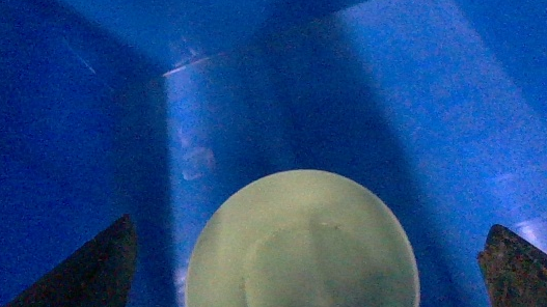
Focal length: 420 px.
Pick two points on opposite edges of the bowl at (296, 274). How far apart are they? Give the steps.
Physical span ≈ 11.9 cm
Opposite edges: (187, 274), (417, 274)
Apparent span = 417 - 187 = 230 px
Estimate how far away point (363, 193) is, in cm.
22.5
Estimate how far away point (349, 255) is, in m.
0.25
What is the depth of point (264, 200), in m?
0.25
